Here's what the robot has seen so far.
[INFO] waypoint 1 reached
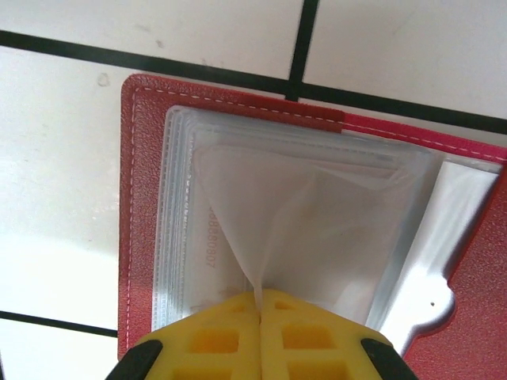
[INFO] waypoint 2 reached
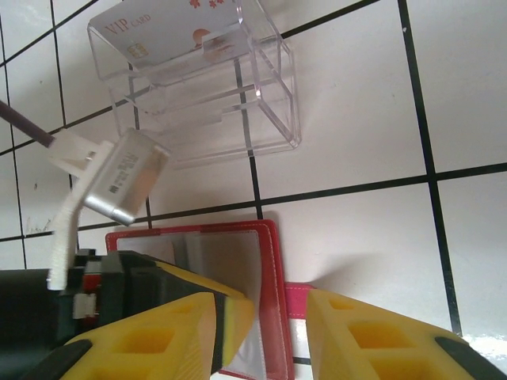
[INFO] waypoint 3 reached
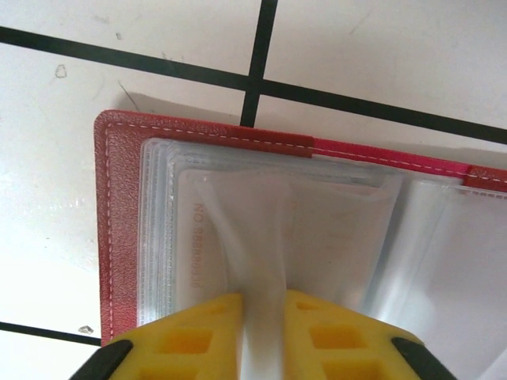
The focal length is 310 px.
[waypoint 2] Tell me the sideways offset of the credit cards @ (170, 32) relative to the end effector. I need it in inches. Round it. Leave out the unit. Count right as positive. -2
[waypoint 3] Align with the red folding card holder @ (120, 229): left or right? left
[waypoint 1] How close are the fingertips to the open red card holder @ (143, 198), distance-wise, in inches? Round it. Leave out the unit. 2
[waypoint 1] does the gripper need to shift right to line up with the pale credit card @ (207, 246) Nope.
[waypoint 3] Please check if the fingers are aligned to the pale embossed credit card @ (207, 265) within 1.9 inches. Yep.
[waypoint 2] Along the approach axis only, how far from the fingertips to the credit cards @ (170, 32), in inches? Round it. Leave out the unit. 5
